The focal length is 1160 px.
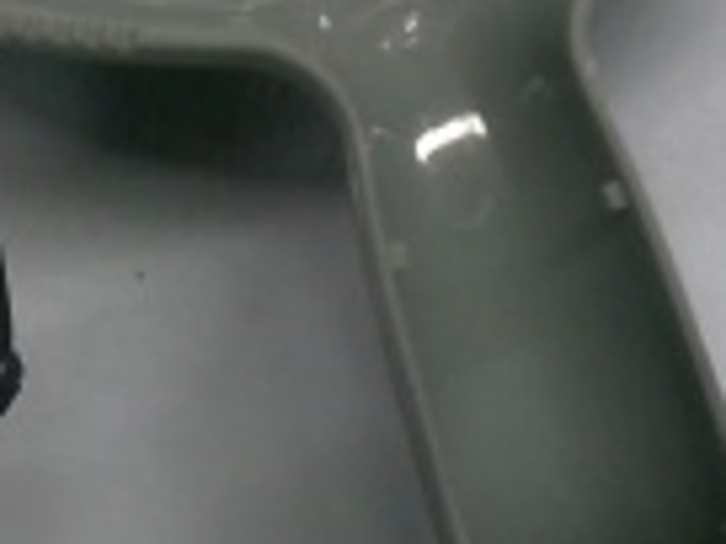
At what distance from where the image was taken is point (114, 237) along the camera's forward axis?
137mm

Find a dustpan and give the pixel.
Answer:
(547, 434)

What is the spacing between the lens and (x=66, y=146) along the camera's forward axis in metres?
0.138

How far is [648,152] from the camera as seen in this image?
14.7cm

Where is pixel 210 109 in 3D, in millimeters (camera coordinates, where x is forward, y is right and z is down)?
(141, -18, -20)

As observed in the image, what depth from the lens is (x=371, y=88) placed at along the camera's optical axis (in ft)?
0.364

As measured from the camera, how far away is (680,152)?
0.483 feet

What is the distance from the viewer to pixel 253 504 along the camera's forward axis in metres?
0.134

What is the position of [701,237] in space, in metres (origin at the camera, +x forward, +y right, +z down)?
(0.146, 0.043, -0.004)

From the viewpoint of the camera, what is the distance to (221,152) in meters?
0.140

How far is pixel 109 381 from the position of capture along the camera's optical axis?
0.134m
